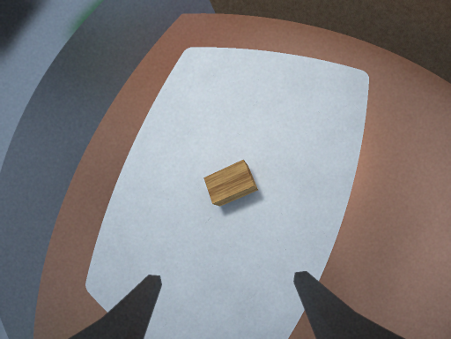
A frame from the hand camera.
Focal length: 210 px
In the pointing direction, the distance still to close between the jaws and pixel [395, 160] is 161mm.
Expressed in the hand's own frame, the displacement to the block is 7mm right, 3mm up and 196mm forward.
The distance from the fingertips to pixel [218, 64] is 398mm.
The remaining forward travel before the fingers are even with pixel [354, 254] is 133mm.
